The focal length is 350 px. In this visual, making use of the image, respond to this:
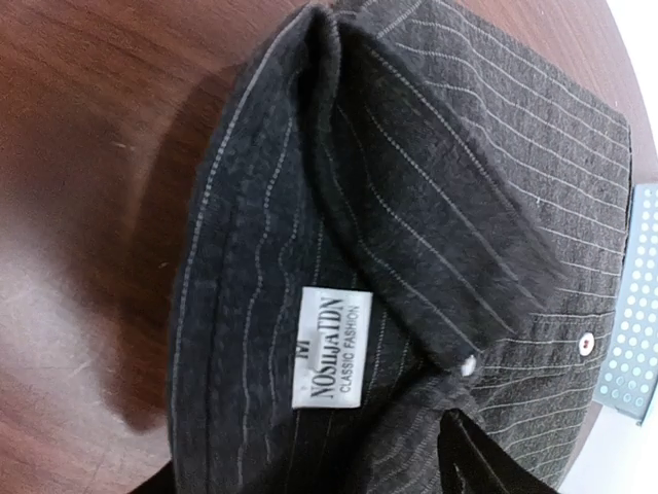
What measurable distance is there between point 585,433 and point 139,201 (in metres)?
0.582

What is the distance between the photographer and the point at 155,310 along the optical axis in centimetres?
9.8

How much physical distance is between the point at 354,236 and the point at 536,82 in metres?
0.116

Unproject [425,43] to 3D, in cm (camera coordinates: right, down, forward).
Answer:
(3.1, -6.8, 10.2)

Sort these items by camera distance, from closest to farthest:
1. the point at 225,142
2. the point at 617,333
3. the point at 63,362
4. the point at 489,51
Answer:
the point at 225,142
the point at 63,362
the point at 489,51
the point at 617,333

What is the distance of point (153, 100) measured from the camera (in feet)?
0.295

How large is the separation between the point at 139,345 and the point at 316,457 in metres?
0.065

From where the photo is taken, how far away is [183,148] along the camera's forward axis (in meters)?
0.097

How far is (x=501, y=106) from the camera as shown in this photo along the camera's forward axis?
118 millimetres

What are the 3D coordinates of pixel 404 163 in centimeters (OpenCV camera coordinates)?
(1.7, -2.0, 8.4)

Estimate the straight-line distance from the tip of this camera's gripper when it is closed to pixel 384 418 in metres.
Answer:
0.014

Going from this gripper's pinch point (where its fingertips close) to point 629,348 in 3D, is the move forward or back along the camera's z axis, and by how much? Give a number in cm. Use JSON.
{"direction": "forward", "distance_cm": 17.9}

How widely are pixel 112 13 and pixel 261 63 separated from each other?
0.220 ft

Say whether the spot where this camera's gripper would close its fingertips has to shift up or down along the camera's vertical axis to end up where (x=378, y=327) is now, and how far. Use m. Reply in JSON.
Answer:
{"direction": "up", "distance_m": 0.032}

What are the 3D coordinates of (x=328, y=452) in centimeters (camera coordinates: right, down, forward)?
(-0.2, 6.1, 9.1)

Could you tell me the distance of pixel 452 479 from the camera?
0.256 feet

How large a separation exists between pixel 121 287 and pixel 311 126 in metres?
0.073

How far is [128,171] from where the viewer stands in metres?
0.090

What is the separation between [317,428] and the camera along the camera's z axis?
8.8 centimetres

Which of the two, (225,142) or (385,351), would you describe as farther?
(385,351)

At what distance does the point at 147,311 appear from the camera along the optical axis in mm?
97

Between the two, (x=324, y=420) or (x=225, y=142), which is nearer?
(x=225, y=142)

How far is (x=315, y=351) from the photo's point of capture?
86 millimetres

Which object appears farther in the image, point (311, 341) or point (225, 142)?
point (311, 341)

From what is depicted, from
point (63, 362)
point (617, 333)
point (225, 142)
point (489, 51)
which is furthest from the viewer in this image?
point (617, 333)

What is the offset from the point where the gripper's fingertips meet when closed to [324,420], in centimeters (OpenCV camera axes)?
(-0.4, -0.5, -0.3)

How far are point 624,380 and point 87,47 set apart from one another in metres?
0.477
